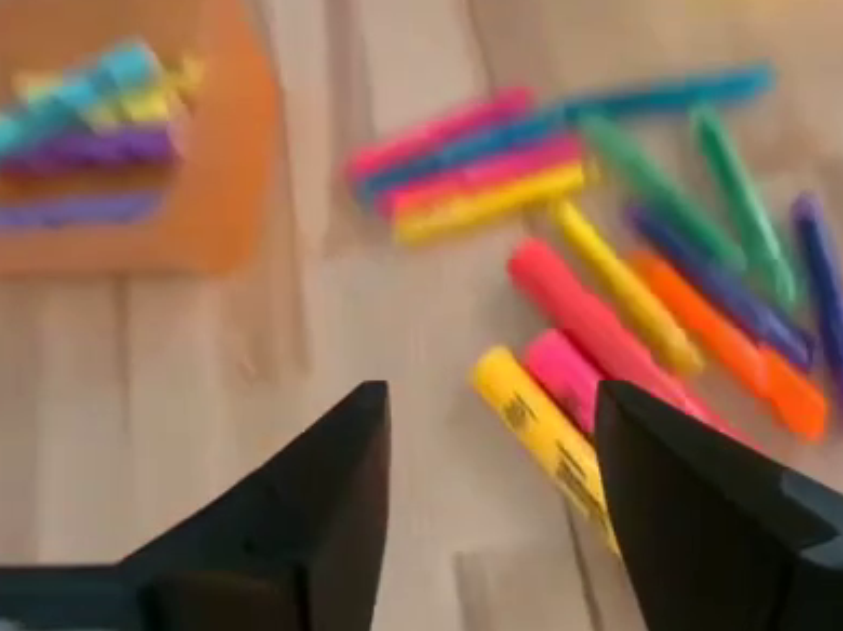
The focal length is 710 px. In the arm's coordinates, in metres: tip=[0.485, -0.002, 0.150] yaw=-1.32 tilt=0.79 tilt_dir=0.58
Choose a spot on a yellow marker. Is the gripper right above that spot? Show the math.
Yellow marker: at (541, 433)
Going straight down, the gripper lands at: (604, 504)
Error right in the image ≈ -0.018 m
Error up in the image ≈ 0.023 m
Image right, in the arm's axes = (cos(yaw), sin(yaw)) = (cos(-1.32), sin(-1.32)) = (0.248, -0.969)
Image up, in the arm's axes = (-sin(yaw), cos(yaw)) = (0.969, 0.248)
Move = error right × image right + error up × image up = -0.018 × (0.248, -0.969) + 0.023 × (0.969, 0.248) = (0.018, 0.023) m
Target = tip + move = (0.485, -0.002) + (0.018, 0.023) = (0.503, 0.021) m
Distance to move = √(0.018² + 0.023²) = 0.029 m
Lined up (within 0.02 m)? 0.029 ≥ 0.02, so no
